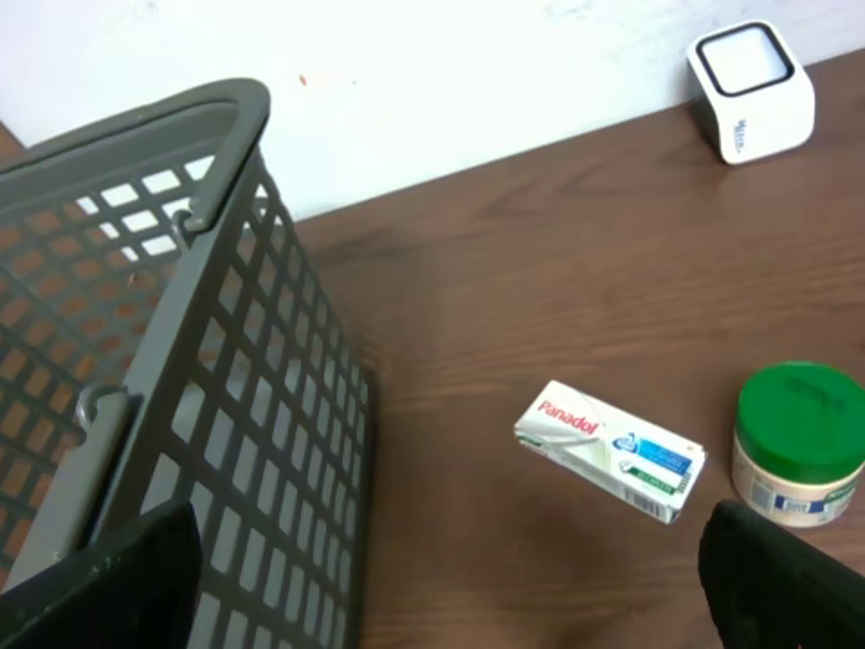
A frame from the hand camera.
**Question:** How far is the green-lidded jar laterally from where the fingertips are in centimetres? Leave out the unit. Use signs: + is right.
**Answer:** 18.8

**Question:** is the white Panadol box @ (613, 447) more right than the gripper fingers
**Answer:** Yes.

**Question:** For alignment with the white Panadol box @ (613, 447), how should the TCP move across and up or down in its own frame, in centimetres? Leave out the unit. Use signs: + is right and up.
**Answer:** (10.9, -17.3)

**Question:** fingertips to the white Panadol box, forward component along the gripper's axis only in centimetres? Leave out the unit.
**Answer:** 24.4

